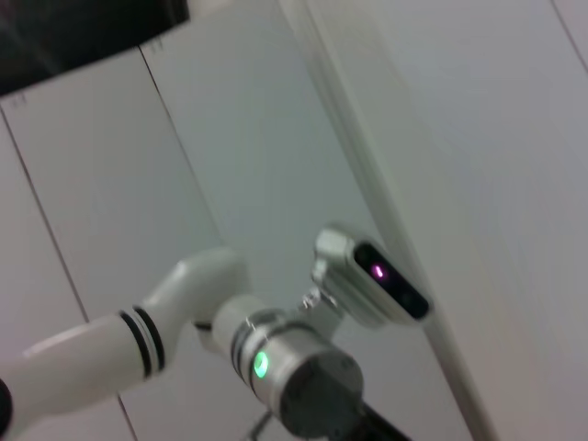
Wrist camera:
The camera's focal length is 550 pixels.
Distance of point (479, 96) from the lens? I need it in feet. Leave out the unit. 2.3
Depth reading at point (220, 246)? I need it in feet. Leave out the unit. 4.4
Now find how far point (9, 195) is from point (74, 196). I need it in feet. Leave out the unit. 0.5
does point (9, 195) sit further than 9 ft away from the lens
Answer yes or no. no
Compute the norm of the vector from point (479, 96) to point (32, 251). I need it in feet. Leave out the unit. 3.6
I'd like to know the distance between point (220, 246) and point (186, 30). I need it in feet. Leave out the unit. 1.7
